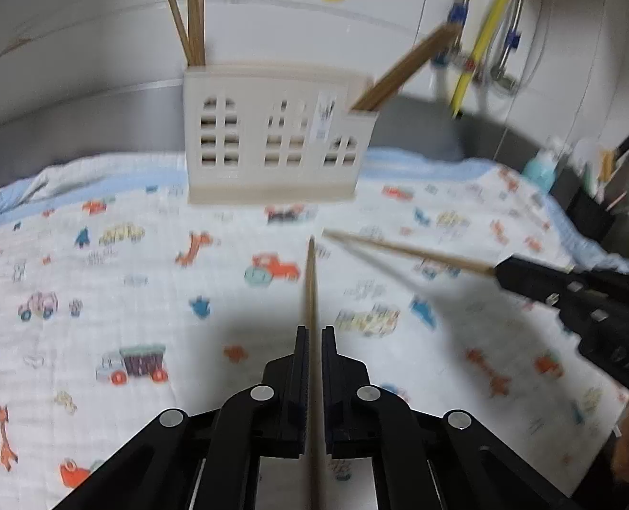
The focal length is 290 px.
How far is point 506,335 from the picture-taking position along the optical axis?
22.5cm

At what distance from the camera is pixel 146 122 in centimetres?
29.4

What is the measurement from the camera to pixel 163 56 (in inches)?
10.54

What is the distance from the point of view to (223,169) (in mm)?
270

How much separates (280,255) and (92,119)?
298 millimetres

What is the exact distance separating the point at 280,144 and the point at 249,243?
0.099 meters

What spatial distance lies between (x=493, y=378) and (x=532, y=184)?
43.3cm

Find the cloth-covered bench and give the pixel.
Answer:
(75,296)

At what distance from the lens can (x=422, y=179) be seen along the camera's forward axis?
42.8cm

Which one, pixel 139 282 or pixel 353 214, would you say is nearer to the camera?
pixel 139 282

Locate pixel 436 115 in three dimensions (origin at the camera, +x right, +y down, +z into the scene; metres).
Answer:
(0.214, -0.247, 0.446)

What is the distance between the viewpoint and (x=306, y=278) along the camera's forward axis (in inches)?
9.47

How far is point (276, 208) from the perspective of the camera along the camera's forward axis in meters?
0.304

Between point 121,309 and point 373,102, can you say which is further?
point 373,102

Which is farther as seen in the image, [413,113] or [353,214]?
[413,113]

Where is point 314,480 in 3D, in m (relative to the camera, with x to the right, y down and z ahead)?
(0.000, 0.126, 0.128)

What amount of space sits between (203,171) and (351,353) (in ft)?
0.706

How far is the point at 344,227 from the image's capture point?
0.980 ft
